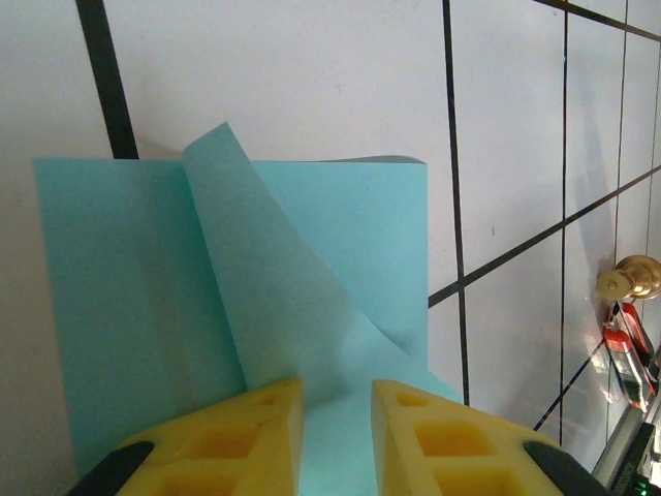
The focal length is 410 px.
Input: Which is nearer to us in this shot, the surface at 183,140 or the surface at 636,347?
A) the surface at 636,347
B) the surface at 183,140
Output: B
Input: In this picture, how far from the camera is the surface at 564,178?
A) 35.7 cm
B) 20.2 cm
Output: B
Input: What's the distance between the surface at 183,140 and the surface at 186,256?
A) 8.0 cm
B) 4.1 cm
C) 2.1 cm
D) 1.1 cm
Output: C
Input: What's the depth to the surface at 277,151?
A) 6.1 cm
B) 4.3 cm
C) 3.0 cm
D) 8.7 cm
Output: D
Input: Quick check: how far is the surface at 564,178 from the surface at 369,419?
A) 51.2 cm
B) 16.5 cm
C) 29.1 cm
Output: B
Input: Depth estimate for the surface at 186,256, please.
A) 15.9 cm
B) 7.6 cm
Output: B
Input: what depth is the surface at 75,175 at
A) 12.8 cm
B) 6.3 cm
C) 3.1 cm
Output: B
